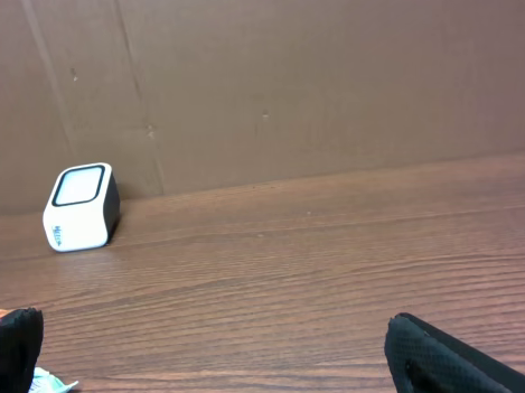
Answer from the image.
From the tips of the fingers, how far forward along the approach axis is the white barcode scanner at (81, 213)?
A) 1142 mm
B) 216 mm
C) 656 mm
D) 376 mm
D
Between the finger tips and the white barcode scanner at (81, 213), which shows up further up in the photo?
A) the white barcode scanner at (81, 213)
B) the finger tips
A
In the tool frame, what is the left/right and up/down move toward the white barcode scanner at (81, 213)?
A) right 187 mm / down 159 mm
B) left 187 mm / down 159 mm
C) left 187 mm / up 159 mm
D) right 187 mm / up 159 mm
B
